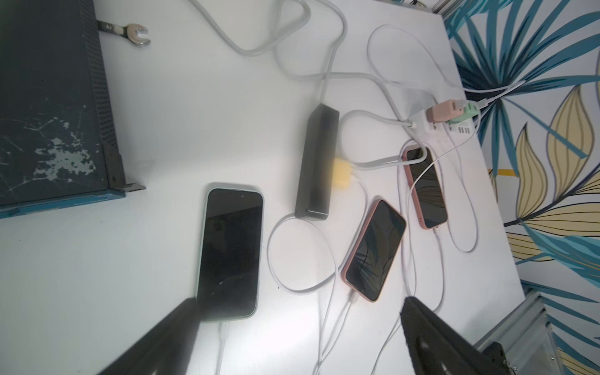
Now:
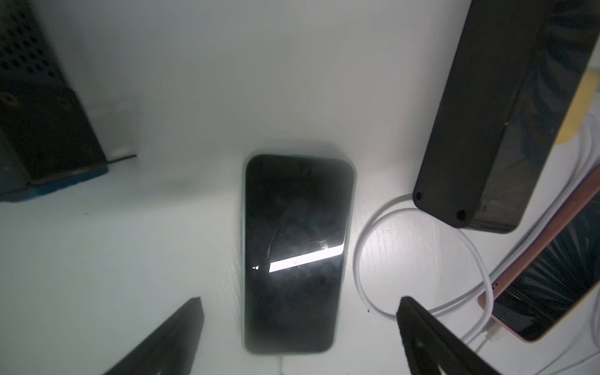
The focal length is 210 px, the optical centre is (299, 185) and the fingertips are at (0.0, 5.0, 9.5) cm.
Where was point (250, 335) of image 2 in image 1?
[201, 307]
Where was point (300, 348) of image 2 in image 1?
[233, 314]
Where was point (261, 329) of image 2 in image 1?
[208, 302]
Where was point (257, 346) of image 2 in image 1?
[205, 315]
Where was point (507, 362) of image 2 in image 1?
[366, 321]
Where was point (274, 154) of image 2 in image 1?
[222, 188]
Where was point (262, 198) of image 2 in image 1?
[215, 213]
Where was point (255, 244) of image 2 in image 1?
[209, 239]
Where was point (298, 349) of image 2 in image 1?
[232, 315]
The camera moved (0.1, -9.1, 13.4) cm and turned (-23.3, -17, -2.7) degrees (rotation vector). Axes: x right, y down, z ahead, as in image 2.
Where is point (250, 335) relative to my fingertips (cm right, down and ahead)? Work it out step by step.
Same point in image 1: (201, 307)
Lens distortion: small
Corrected for the turn = (201, 307) rotated by (23.3, 17, 2.7) degrees = (274, 202)
Disparity in y = 202 − 335 = -133 px
Pixels from centre = 202 − 185 = 17 px
Depth = (focal length × move down − pixels from centre × move ahead) / disparity = (210 × (-9.1) − 17 × 13.4) / (-133) = (-1911 − 227.8) / (-133) = -2138.8 / (-133) = 16.1 cm
Right of the camera ≈ -3.7 cm
Down from the camera ≈ 10.8 cm
From the fingertips = (right, down, depth) − fingertips = (-3.7, 10.8, 16.1) − (0.0, 5.0, 9.5) = (-3.7, 5.8, 6.6) cm
Is that point where the fingertips would close? no
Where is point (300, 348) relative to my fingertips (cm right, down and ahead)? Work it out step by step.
Same point in image 1: (233, 314)
Lens distortion: small
Corrected for the turn = (233, 314) rotated by (23.3, 17, 2.7) degrees = (299, 211)
Disparity in y = 211 − 348 = -137 px
Pixels from centre = 211 − 185 = 26 px
Depth = (focal length × move down − pixels from centre × move ahead) / disparity = (210 × (-9.1) − 26 × 13.4) / (-137) = (-1911 − 348.4) / (-137) = -2259.4 / (-137) = 16.5 cm
Right of the camera ≈ 0.1 cm
Down from the camera ≈ 12.0 cm
From the fingertips = (right, down, depth) − fingertips = (0.1, 12.0, 16.5) − (0.0, 5.0, 9.5) = (0.1, 7.0, 7.0) cm
Is that point where the fingertips would close? no
